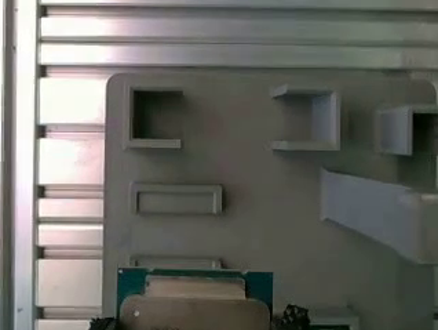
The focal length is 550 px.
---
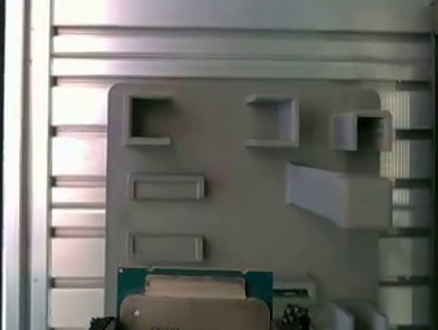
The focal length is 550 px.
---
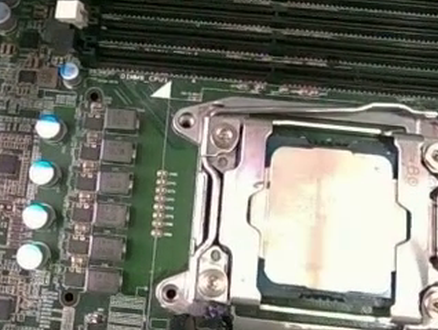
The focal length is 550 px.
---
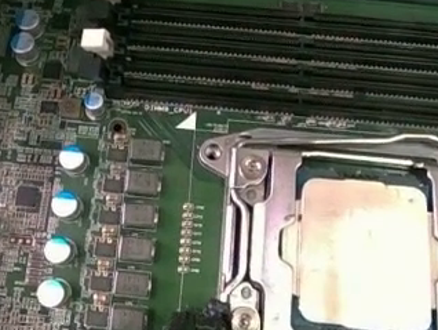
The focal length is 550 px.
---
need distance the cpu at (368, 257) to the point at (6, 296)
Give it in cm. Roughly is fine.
11 centimeters
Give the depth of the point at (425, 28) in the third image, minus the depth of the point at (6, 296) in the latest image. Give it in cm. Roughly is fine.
3 centimeters
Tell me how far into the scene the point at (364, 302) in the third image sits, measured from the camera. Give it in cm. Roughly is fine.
18 centimeters
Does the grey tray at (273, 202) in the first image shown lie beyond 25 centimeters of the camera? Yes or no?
yes
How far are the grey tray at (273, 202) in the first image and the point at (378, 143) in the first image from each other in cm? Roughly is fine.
8 centimeters
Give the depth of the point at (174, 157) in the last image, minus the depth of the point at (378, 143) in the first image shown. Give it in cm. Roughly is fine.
-18 centimeters
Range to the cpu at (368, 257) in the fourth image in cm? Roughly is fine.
17 centimeters
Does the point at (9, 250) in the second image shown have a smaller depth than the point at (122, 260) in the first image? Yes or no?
no
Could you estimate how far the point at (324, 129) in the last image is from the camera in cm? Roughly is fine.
19 centimeters
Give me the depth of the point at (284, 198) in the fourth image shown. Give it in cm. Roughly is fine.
18 centimeters
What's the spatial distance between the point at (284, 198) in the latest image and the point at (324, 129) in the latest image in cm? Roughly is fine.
3 centimeters
